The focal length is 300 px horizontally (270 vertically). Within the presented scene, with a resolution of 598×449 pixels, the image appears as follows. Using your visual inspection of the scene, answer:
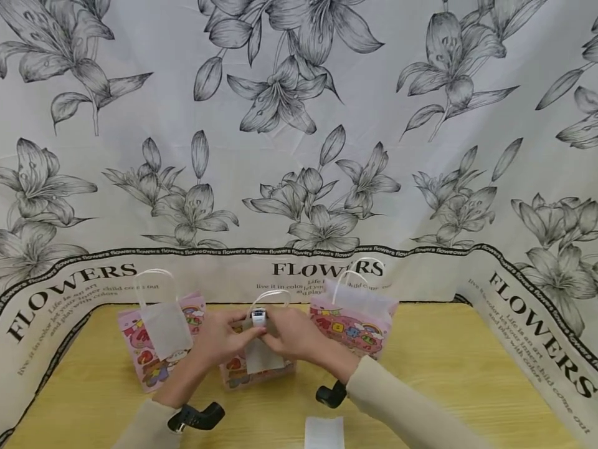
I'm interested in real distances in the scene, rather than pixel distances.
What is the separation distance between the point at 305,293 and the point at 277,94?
520 millimetres

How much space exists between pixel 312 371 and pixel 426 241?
16.00 inches

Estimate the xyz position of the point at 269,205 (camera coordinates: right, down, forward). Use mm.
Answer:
(-64, -45, 632)

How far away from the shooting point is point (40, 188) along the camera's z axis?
51.0 cm

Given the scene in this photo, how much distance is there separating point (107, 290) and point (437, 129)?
2.748ft

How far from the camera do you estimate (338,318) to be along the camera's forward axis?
1.837ft

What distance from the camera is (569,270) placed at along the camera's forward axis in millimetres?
580

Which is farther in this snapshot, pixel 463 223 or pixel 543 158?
pixel 463 223

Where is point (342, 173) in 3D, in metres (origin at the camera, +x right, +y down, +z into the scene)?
(0.084, -0.111, 0.590)

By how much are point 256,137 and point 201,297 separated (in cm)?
34.5

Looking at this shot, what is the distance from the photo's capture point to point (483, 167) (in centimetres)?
61.8

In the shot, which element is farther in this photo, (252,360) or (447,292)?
(447,292)

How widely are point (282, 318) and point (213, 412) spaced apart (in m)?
0.17

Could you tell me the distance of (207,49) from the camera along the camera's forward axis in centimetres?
44.5

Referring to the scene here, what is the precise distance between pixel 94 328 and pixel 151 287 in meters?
0.17

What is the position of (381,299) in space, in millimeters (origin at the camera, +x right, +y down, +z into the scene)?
(154, 157, 572)

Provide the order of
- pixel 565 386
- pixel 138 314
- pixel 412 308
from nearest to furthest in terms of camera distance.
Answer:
pixel 138 314, pixel 565 386, pixel 412 308

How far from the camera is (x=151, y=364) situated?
0.55 meters

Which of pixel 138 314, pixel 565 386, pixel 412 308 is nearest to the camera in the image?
pixel 138 314

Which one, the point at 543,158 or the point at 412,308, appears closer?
the point at 543,158

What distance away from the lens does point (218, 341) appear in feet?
1.51

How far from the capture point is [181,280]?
2.438 feet

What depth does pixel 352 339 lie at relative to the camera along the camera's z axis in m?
0.56
